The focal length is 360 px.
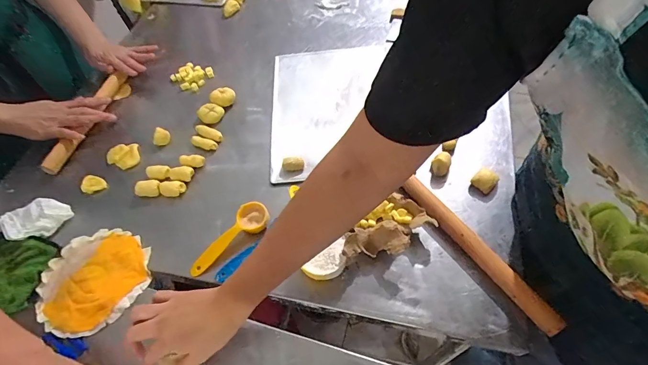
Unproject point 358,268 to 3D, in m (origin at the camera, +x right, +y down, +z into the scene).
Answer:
(0.050, 0.124, 0.521)

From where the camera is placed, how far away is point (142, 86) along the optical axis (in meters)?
0.777

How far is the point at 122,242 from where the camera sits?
56.4 cm

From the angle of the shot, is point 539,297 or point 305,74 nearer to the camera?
point 539,297

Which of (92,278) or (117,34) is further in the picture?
(117,34)

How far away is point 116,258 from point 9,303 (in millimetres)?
153

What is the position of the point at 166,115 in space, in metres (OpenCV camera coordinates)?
(-0.331, -0.140, 0.751)

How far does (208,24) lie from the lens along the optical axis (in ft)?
2.985

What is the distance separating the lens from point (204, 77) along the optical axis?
0.776 meters

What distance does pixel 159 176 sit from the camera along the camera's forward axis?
2.052 ft

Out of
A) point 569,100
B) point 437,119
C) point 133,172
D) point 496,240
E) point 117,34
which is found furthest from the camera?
point 117,34

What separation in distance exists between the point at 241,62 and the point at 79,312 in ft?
1.851

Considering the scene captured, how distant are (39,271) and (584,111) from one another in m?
0.698

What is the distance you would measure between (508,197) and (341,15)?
0.592m

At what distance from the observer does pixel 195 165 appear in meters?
0.644

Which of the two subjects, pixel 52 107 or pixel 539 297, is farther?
pixel 52 107

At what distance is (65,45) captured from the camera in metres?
0.736

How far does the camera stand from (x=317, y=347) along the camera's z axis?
47.1 centimetres

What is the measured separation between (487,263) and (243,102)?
1.744 ft

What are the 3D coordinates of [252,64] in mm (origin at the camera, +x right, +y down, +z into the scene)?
(-159, -261, 795)

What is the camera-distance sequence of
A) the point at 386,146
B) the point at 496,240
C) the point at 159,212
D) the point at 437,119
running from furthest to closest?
the point at 159,212 > the point at 496,240 > the point at 386,146 > the point at 437,119

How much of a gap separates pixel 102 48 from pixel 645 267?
955 millimetres

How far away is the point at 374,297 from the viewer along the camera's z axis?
49.8cm
